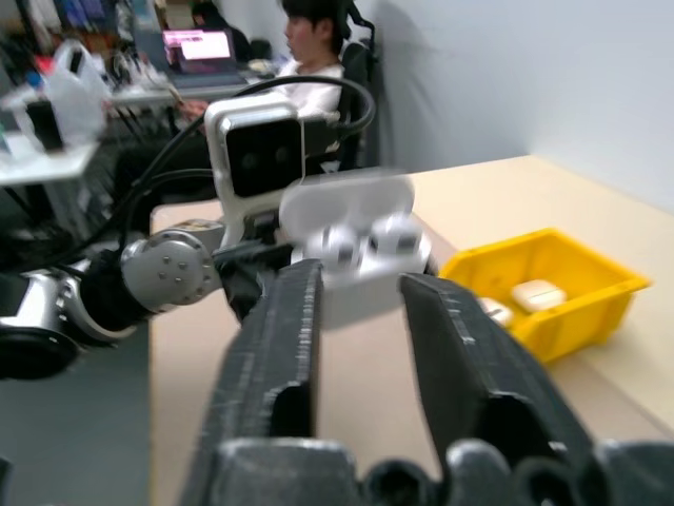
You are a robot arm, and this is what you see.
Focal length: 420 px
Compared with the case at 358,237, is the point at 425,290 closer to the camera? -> yes
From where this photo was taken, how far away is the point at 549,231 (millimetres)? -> 461 millimetres
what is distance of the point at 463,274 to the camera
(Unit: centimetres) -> 41.6 centimetres
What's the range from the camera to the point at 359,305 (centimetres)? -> 15.7 centimetres
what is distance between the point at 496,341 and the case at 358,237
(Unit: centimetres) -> 8.5 centimetres
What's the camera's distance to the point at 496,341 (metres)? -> 0.069 metres
